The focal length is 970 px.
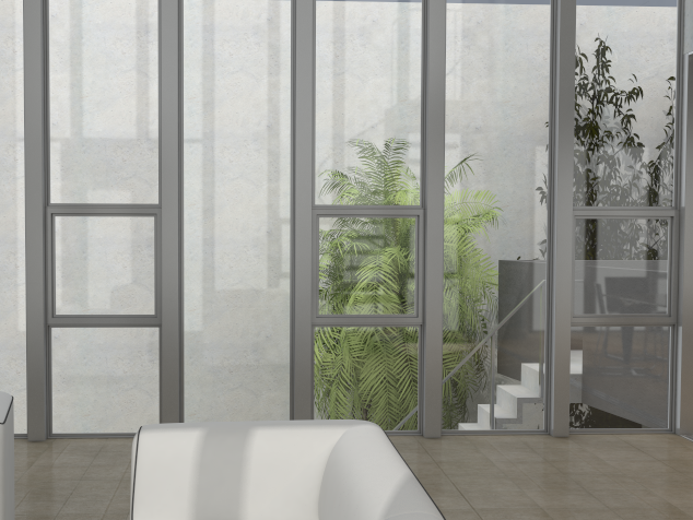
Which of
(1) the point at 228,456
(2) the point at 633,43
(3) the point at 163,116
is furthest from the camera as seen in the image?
(2) the point at 633,43

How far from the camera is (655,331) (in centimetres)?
707

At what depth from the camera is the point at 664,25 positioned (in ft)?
23.0

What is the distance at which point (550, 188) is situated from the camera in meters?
6.95

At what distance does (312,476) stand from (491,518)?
168 cm

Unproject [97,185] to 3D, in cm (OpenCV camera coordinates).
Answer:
(-172, -52, 662)

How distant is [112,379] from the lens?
6674 millimetres

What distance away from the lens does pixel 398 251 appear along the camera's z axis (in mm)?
6857

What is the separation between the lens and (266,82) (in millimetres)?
6724

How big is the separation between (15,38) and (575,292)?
4.28m

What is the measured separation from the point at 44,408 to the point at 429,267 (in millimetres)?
2817

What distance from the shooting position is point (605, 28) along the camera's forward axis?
22.8 ft

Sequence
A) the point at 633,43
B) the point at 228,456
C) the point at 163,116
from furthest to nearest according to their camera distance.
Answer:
the point at 633,43 → the point at 163,116 → the point at 228,456

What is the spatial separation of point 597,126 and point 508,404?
2.08 metres

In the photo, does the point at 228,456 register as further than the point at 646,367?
No

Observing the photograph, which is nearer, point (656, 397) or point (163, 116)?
point (163, 116)

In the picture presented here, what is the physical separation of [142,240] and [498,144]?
8.49ft

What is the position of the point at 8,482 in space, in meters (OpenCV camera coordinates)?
(-1.39, 0.92, 3.92)

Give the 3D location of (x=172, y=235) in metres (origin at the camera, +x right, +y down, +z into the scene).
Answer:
(-1.19, -0.17, 6.57)

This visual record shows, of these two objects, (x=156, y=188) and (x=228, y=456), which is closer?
(x=228, y=456)

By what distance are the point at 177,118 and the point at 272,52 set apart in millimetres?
810

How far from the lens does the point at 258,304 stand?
266 inches

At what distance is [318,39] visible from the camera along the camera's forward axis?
6.75m
